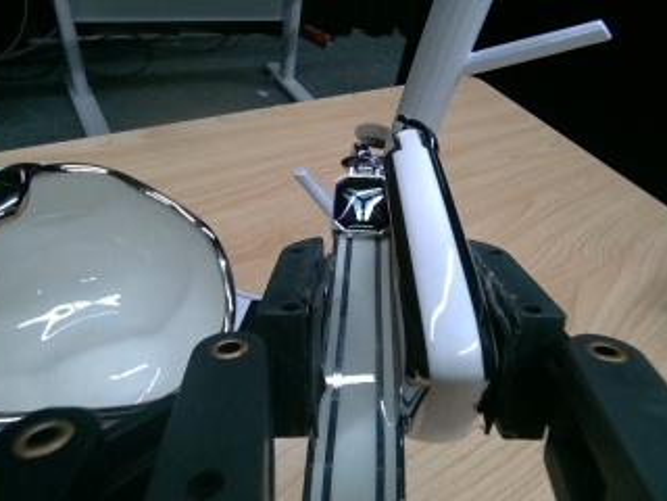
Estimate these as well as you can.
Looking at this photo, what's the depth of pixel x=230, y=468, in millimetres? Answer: 50 millimetres
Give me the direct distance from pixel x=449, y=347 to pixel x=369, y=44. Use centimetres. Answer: 254 centimetres
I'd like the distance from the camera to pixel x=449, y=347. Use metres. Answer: 0.07 metres
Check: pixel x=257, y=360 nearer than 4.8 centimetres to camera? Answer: no
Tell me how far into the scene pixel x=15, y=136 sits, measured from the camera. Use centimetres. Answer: 137 centimetres
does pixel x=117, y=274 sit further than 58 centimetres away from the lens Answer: no
